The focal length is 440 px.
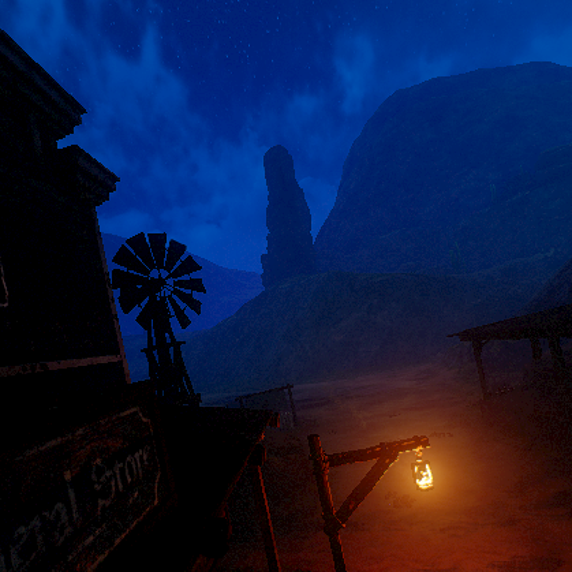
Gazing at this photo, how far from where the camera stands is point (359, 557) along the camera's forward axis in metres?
8.71

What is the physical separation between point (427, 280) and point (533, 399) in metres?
39.6

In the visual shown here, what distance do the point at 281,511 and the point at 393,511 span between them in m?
3.08

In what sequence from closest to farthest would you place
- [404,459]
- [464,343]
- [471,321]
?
[404,459] → [464,343] → [471,321]

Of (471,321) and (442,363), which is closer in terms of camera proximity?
(442,363)

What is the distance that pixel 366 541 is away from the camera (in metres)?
9.37

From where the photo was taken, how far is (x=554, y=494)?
10.3 meters

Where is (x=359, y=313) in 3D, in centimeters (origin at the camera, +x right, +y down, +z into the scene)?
(835, 356, 5145)

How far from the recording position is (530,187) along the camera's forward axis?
79437mm

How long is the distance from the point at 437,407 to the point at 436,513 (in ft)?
40.5

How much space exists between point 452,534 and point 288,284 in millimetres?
64216

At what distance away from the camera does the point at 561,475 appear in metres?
11.3

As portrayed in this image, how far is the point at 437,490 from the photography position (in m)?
11.6

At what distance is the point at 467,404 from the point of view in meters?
21.3

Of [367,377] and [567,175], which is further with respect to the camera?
[567,175]

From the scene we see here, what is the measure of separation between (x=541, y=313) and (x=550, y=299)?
68.3 feet

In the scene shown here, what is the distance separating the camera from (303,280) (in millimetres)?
70491

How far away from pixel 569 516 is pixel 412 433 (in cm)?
883

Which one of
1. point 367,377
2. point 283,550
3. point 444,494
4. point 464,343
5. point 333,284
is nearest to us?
point 283,550

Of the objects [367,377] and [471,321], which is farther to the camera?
[471,321]

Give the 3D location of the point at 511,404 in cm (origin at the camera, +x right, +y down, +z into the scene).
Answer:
(795, 435, 1592)

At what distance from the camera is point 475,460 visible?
1346 cm

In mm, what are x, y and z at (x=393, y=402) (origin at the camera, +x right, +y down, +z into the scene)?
(6235, 6926, 25461)
